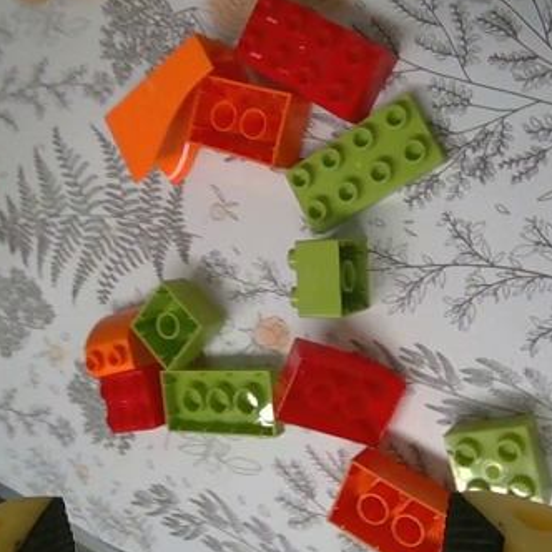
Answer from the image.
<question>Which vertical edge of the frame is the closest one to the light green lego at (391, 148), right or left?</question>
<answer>right</answer>
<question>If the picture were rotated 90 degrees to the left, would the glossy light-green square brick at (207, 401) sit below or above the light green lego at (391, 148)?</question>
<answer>below</answer>
